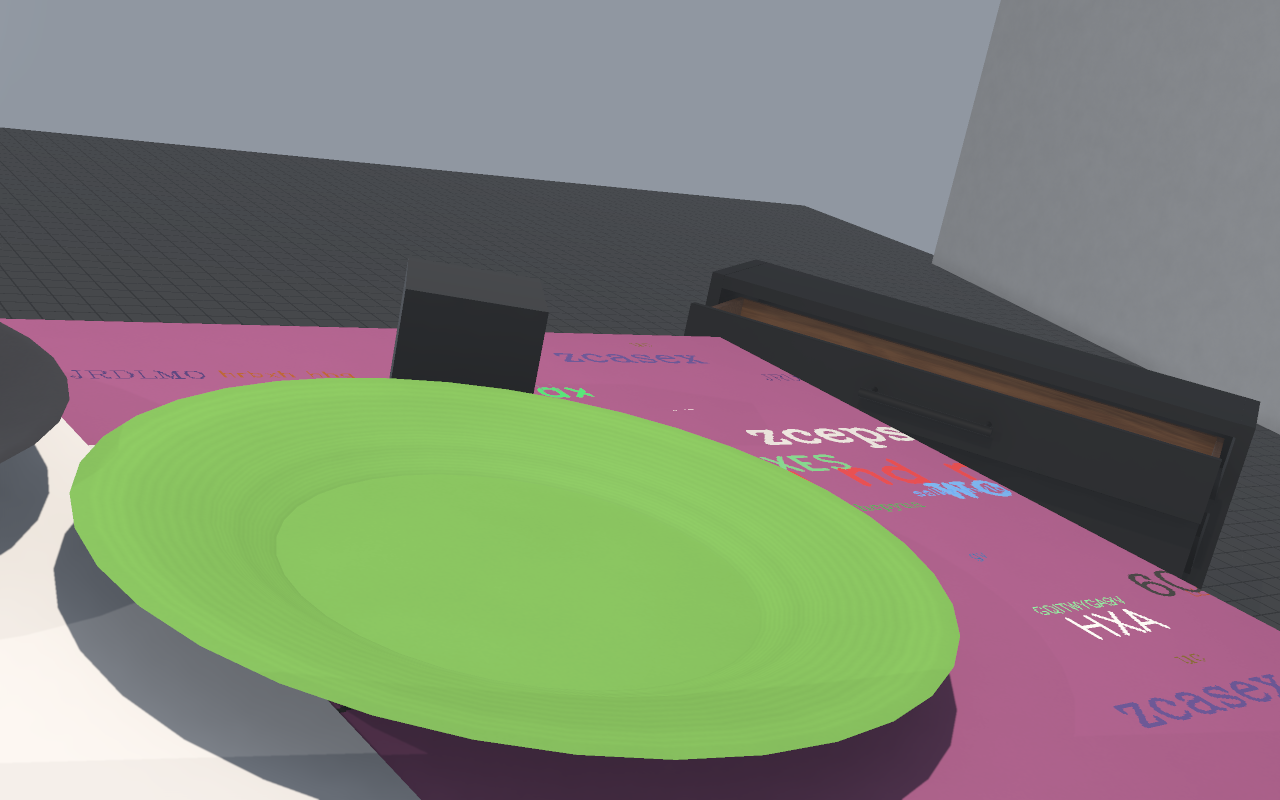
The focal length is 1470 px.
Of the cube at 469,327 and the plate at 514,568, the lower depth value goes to the plate.
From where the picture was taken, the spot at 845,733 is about 23.1 cm away.
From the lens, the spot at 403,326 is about 36.2 cm away.
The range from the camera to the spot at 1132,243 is 453.1 cm.
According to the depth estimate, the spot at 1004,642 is 31.6 cm from the camera.
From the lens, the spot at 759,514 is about 33.0 cm away.
